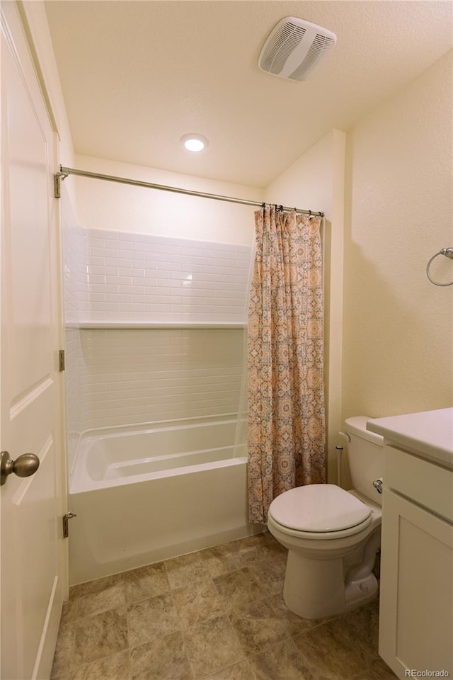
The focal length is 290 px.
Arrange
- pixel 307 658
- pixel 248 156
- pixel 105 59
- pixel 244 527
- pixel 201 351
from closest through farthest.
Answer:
1. pixel 307 658
2. pixel 105 59
3. pixel 244 527
4. pixel 248 156
5. pixel 201 351

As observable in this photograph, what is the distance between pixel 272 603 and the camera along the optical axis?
133cm

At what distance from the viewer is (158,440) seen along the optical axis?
91.7 inches

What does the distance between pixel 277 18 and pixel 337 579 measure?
91.1 inches

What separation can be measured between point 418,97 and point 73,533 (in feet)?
8.69

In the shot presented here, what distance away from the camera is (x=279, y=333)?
5.78 feet

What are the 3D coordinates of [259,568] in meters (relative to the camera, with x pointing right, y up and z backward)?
(0.17, -1.19, -1.52)

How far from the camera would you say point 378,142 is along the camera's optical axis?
1.61 m

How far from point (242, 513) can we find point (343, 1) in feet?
7.85

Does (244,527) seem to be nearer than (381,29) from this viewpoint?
No

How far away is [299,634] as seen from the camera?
1193mm

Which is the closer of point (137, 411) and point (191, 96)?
point (191, 96)

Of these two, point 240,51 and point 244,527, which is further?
point 244,527

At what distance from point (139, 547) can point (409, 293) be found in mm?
1888

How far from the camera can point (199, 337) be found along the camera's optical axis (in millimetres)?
2504

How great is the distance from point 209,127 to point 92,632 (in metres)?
2.58

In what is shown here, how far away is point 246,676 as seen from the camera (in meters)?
1.04

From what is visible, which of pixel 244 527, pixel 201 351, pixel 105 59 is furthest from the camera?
pixel 201 351

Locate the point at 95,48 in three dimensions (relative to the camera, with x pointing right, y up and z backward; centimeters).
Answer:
(-57, 126, -127)

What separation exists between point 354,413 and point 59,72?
2355 millimetres

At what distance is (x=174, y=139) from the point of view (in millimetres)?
1901

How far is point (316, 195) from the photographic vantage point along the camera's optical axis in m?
1.95

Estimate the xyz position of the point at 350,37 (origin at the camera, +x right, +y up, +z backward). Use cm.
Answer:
(51, 126, -122)
